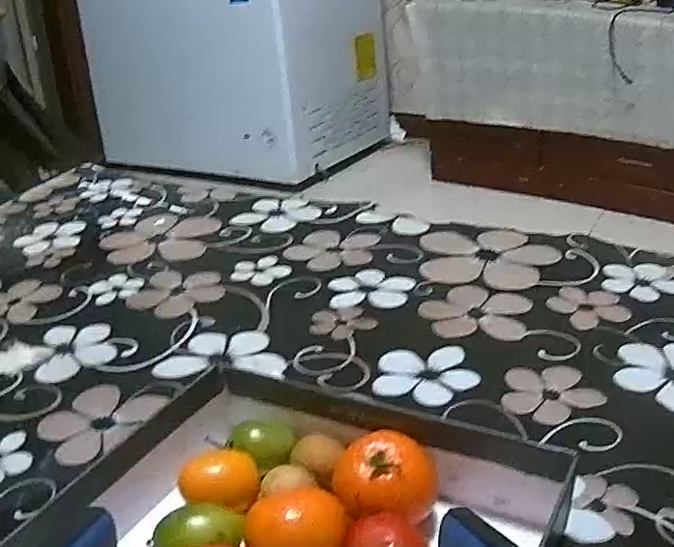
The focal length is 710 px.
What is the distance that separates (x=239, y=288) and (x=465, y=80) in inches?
57.43

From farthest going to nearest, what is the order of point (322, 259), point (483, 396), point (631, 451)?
point (322, 259), point (483, 396), point (631, 451)

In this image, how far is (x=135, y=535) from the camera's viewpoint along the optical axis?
286 mm

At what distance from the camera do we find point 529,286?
0.470 meters

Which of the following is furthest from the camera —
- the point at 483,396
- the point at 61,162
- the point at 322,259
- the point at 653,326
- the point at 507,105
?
the point at 507,105

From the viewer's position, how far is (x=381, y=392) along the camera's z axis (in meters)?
0.376

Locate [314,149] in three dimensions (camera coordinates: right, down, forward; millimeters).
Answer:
(-60, -351, 2012)

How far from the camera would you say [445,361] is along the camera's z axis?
39.8 cm

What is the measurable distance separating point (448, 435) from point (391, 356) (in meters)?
0.129

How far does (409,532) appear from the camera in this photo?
0.809 ft

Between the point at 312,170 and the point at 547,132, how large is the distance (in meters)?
0.666

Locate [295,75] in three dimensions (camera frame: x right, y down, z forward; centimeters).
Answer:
(-10.4, -53.1, 187.5)

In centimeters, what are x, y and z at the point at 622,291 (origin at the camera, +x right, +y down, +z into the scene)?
(19.2, 0.9, 45.7)

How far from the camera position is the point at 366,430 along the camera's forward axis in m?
0.302

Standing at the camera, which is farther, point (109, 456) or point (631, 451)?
point (631, 451)

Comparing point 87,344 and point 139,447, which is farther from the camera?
point 87,344

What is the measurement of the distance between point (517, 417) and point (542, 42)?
149.4 cm

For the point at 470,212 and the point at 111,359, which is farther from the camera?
the point at 470,212

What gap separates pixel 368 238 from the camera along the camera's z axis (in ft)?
1.828

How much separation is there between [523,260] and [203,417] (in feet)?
0.912

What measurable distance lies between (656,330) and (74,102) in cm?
221.6

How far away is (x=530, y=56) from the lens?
1.668 meters

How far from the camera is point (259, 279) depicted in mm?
507
